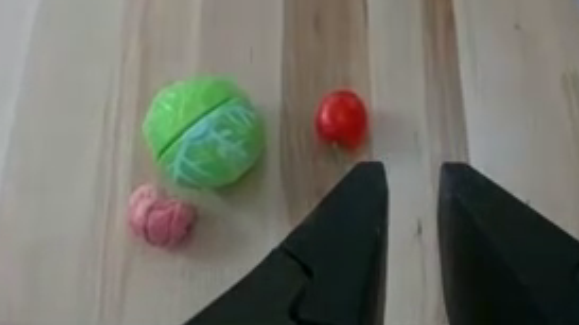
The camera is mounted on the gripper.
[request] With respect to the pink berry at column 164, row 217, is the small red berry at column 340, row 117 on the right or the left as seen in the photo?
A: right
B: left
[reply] A
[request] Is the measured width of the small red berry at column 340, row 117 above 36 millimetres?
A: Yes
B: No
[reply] B
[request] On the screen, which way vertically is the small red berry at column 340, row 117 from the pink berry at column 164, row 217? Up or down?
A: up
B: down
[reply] A
